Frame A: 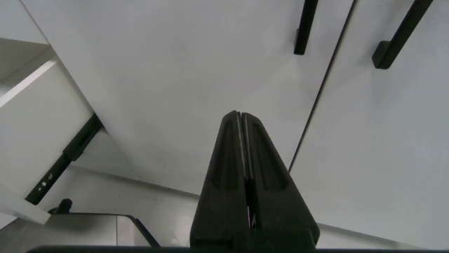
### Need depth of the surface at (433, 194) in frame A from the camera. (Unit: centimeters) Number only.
40.1

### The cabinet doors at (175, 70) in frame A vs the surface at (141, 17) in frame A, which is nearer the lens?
surface at (141, 17) in frame A

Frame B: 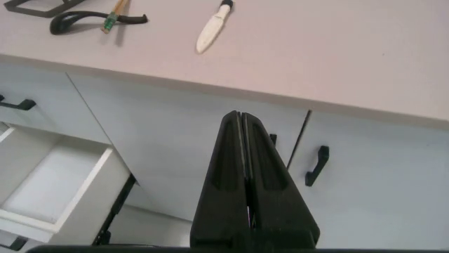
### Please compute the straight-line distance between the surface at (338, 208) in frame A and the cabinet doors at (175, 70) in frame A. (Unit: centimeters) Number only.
47.5

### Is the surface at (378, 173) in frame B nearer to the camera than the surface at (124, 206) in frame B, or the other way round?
surface at (378, 173) in frame B

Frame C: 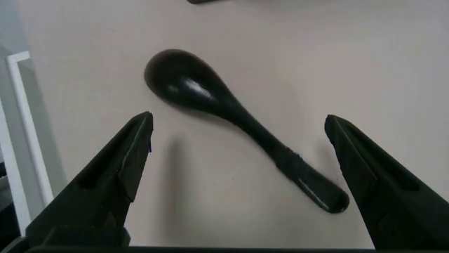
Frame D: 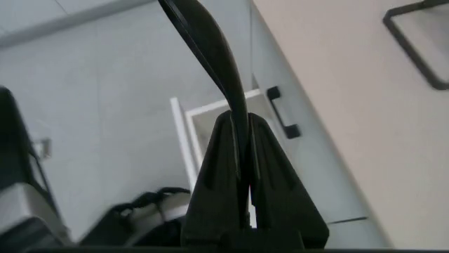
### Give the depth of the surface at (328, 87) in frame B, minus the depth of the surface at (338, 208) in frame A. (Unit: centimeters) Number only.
-20.7

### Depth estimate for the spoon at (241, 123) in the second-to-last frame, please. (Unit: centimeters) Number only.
16.7

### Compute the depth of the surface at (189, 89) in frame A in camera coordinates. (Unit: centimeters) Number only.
33.1

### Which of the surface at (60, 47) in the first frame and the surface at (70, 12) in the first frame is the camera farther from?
surface at (60, 47) in the first frame

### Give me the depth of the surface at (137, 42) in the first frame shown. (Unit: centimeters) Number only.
28.8

